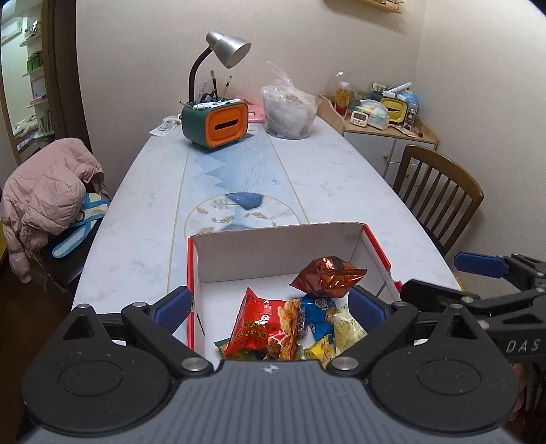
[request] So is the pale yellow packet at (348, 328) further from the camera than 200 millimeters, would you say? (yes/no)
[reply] Yes.
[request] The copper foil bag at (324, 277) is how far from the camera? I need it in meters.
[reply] Approximately 0.320 meters.
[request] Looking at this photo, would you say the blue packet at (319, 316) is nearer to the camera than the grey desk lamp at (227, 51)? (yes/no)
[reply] Yes.
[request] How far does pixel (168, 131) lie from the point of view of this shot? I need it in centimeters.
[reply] Approximately 92.2 centimeters.
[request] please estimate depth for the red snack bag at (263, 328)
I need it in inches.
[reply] Approximately 11.2 inches.
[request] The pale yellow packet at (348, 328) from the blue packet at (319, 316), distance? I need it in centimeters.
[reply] Approximately 5.9 centimeters.
